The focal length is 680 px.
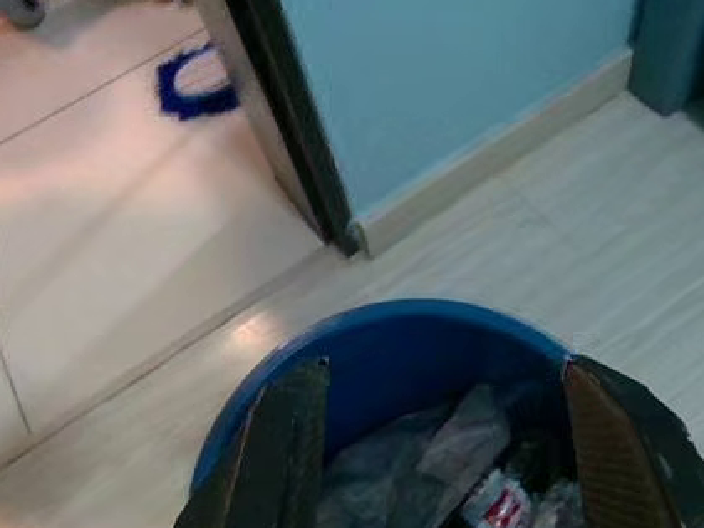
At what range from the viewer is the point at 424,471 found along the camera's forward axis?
1.589 feet

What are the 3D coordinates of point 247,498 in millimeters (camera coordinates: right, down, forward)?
(-11, 25, 73)

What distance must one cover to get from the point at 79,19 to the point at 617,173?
91.0cm

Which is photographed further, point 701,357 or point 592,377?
point 701,357

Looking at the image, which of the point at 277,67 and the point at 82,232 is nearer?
the point at 277,67

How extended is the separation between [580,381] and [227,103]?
97.0 centimetres

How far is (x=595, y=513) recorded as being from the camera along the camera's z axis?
3.48 inches

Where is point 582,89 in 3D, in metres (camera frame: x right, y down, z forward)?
(0.287, -0.216, 0.841)

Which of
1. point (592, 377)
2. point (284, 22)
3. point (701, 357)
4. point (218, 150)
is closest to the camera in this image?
point (592, 377)

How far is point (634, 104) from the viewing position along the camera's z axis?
871mm

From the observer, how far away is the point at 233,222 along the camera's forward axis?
90.0 centimetres

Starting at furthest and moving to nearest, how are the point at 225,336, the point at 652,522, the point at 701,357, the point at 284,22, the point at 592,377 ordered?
1. the point at 225,336
2. the point at 701,357
3. the point at 284,22
4. the point at 592,377
5. the point at 652,522

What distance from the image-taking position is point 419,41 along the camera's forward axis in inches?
25.63

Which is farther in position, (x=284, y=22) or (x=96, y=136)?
(x=96, y=136)

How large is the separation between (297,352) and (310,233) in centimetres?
40.7

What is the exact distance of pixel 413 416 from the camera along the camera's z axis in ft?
1.77

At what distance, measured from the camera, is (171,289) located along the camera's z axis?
2.834 ft

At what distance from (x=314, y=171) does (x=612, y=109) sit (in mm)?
423

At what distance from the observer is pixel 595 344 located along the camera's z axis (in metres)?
0.72

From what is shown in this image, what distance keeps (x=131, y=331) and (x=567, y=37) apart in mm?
618

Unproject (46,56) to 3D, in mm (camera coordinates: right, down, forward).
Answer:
(-495, -336, 1147)

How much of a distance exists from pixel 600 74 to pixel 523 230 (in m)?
0.22

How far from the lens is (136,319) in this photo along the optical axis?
0.85 meters
